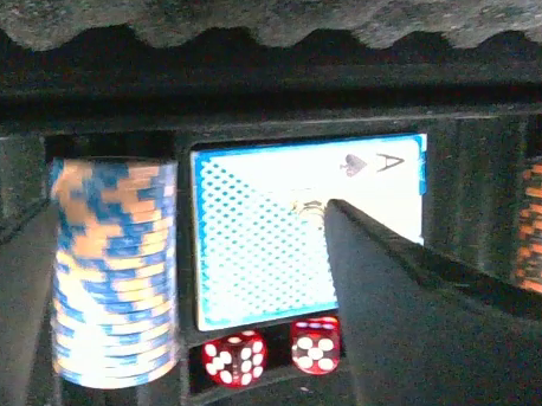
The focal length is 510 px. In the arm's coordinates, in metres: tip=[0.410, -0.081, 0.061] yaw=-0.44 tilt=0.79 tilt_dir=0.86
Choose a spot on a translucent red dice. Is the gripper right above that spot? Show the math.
Translucent red dice: pixel (231, 354)
Going straight down, the gripper lands at: (180, 202)
Error right in the picture ≈ 0.021 m
Error up in the picture ≈ -0.060 m
Picture right, in the arm's axes = (cos(yaw), sin(yaw)) = (cos(-0.44), sin(-0.44)) = (0.905, -0.426)
Picture up, in the arm's axes = (-sin(yaw), cos(yaw)) = (0.426, 0.905)
Move = error right · picture right + error up · picture up = 0.021 · (0.905, -0.426) + (-0.060) · (0.426, 0.905) = (-0.007, -0.063) m
Goal = tip + move = (0.410, -0.081) + (-0.007, -0.063) = (0.403, -0.144) m
Distance to move = √((-0.007)² + (-0.063)²) = 0.063 m
Lined up (within 0.02 m)? 0.063 ≥ 0.02, so no
